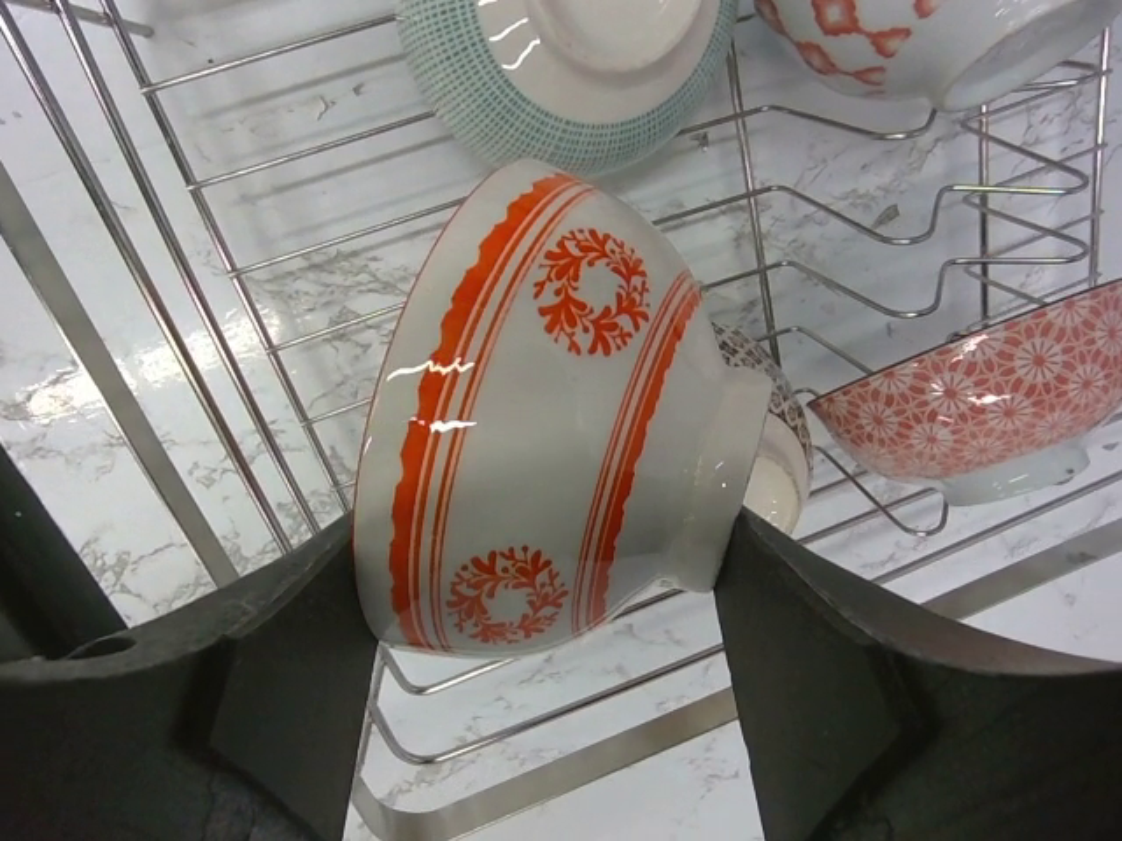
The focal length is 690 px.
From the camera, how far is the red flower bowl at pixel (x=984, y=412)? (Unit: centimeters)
About 21.9 centimeters from the camera.
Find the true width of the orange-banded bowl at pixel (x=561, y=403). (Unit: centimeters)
It measures about 6.8 centimeters.
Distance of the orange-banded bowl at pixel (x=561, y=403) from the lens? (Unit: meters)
Maybe 0.111 meters.
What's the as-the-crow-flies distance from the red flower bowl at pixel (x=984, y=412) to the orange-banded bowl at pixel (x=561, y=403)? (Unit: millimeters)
It's about 174 millimeters.
